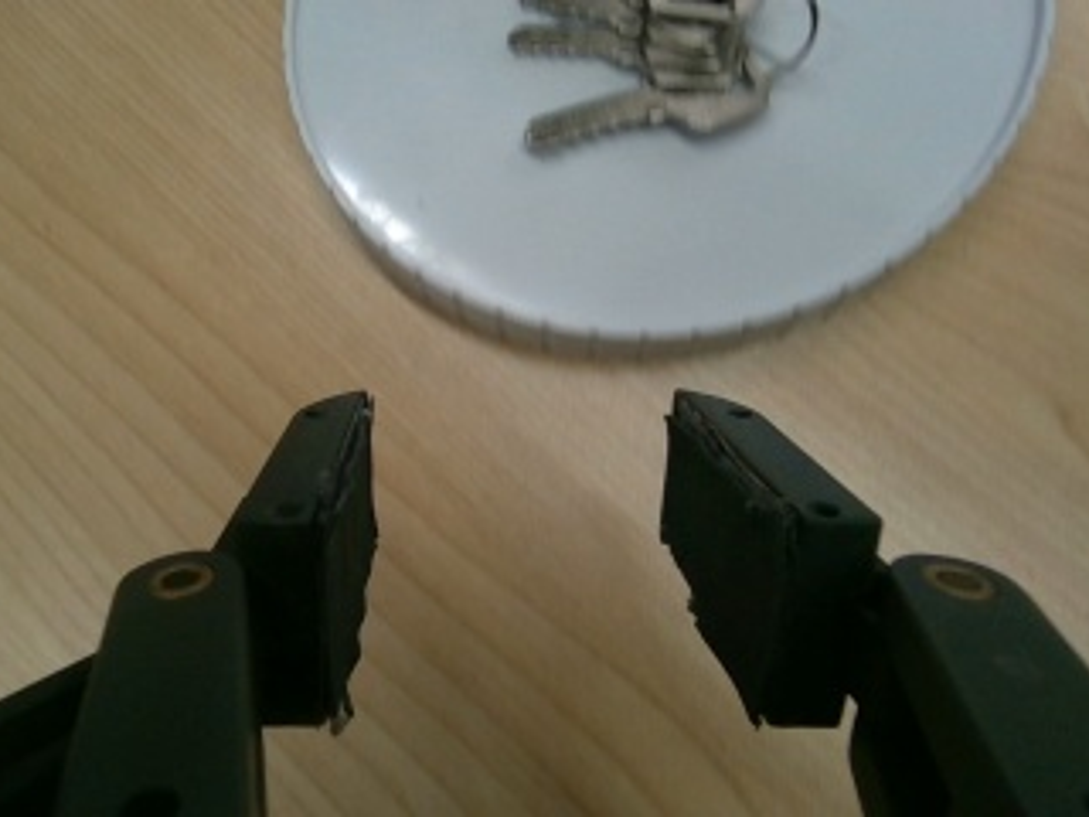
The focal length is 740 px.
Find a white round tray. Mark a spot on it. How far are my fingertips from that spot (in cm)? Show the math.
Where the fingertips would meet: pixel (516, 451), depth: about 11.2 cm
White round tray: pixel (692, 222), depth: about 15.6 cm
Ahead = object depth - fingertip depth = 15.6 - 11.2 = 4.4 cm
Right of the fingertips: about 4.1 cm
Down from the fingertips: about -4.5 cm
Total distance = sqrt(ahead^2 + right^2 + down^2) = sqrt(4.4^2 + 4.1^2 + (-4.5)^2) = 7.5 cm
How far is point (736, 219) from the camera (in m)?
0.154
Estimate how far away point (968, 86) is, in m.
0.153
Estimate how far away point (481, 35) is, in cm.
17.4
